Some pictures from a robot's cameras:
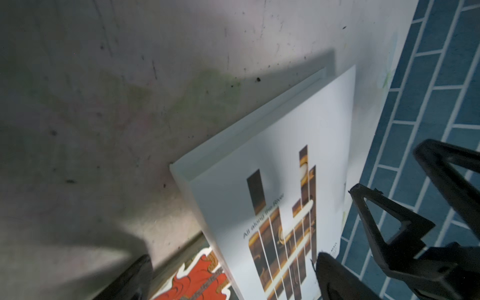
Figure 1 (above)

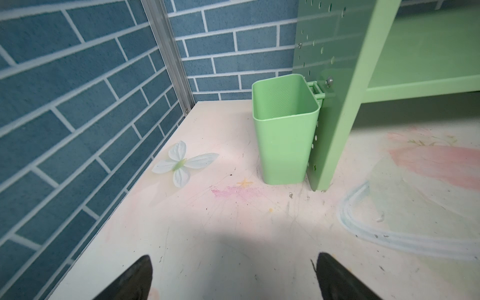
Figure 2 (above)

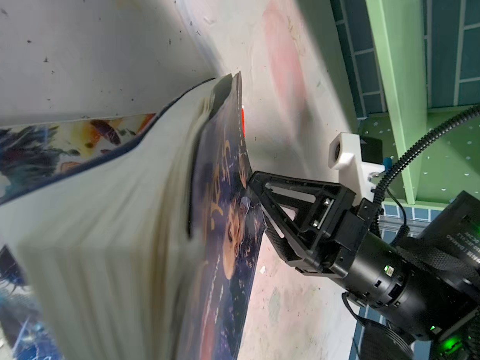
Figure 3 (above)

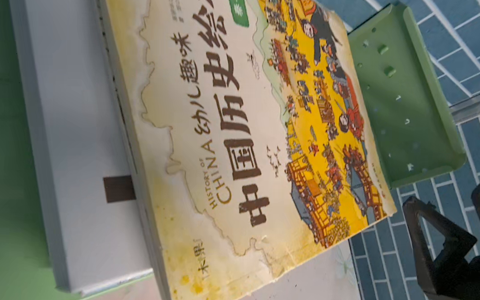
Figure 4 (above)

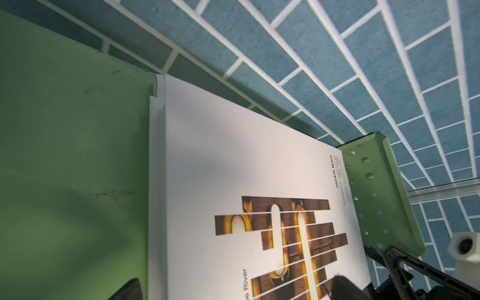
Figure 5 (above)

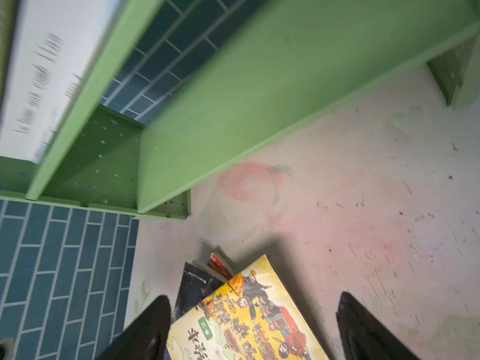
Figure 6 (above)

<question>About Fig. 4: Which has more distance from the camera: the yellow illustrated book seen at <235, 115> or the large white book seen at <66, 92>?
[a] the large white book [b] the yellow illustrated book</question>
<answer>[b]</answer>
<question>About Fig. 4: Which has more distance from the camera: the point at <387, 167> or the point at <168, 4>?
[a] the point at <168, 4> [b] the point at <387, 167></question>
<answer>[b]</answer>
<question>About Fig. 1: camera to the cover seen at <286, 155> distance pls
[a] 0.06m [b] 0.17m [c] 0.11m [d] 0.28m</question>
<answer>[c]</answer>
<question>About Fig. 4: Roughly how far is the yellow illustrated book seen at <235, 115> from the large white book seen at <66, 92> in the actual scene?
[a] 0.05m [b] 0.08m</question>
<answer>[b]</answer>
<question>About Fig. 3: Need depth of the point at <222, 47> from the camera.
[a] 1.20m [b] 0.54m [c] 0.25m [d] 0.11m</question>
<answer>[c]</answer>
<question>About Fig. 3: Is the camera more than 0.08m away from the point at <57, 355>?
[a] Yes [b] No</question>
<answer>[a]</answer>
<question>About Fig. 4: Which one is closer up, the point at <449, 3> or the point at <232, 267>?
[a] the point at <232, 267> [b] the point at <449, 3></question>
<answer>[a]</answer>
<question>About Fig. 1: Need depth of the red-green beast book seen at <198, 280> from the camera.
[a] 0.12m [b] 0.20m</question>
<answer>[a]</answer>
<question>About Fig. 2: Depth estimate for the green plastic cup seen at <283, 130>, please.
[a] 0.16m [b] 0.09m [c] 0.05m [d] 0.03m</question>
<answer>[a]</answer>
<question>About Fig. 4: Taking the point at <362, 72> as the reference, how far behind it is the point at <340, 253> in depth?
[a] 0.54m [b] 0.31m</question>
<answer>[b]</answer>
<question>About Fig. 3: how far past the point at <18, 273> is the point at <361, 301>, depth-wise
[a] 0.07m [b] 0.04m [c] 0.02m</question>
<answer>[a]</answer>
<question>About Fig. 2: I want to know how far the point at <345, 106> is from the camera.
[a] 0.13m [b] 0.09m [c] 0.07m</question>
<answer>[a]</answer>
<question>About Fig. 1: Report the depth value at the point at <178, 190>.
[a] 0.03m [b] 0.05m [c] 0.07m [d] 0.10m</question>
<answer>[d]</answer>
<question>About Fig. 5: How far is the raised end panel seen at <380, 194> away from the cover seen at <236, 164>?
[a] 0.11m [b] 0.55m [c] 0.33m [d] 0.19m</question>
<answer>[c]</answer>
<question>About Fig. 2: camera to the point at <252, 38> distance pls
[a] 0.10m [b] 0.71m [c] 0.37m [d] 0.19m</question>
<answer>[c]</answer>
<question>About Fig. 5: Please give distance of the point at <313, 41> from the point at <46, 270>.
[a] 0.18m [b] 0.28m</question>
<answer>[b]</answer>
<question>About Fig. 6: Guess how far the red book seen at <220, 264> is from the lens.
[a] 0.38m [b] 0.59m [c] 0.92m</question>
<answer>[a]</answer>
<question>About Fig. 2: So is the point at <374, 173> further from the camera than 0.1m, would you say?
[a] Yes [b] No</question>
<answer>[a]</answer>
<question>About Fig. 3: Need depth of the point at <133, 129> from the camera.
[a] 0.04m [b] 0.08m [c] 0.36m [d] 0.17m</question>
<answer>[d]</answer>
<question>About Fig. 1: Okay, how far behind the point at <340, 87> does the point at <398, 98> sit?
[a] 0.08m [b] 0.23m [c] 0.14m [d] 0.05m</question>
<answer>[b]</answer>
